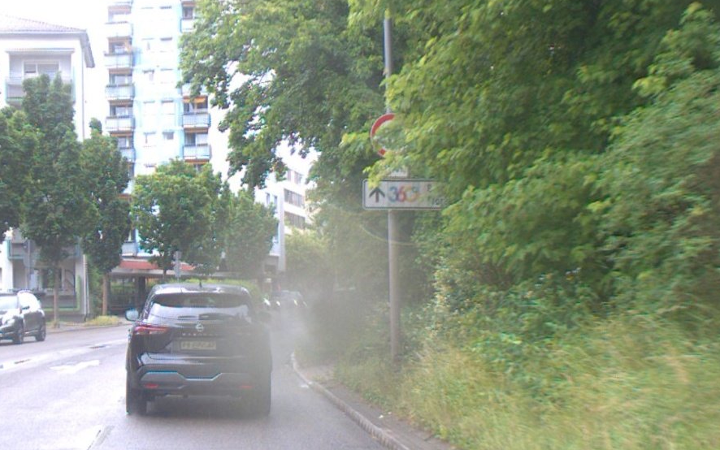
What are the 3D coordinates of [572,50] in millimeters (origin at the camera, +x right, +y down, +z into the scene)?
(2310, -1808, 14653)

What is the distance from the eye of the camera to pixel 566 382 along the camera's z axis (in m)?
11.3

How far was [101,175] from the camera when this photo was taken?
205 feet

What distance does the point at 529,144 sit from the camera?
1417 cm

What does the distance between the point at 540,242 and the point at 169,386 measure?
4.62 meters

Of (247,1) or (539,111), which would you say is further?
(247,1)

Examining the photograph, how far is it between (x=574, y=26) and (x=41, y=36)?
6213 centimetres

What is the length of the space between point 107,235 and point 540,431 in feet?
194

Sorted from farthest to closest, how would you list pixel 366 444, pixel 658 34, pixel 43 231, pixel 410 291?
pixel 43 231
pixel 410 291
pixel 366 444
pixel 658 34

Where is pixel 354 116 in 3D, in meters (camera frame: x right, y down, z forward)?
(-0.11, -2.02, 25.88)

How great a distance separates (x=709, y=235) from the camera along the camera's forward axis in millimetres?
10758

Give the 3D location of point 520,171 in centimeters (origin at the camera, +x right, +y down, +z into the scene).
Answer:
(166, -53, 1389)

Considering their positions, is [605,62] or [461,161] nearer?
[605,62]

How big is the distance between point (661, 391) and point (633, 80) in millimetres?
5644

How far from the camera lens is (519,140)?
14.2 meters

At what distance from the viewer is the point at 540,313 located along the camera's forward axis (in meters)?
13.6

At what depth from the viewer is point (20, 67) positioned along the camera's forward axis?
72.8 metres

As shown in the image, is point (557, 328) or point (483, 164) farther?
point (483, 164)

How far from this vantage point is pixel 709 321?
10.9 metres

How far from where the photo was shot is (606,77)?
13.2 metres

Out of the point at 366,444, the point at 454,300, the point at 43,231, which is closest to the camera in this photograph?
the point at 366,444

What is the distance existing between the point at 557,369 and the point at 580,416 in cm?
126

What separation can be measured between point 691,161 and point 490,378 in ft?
11.1
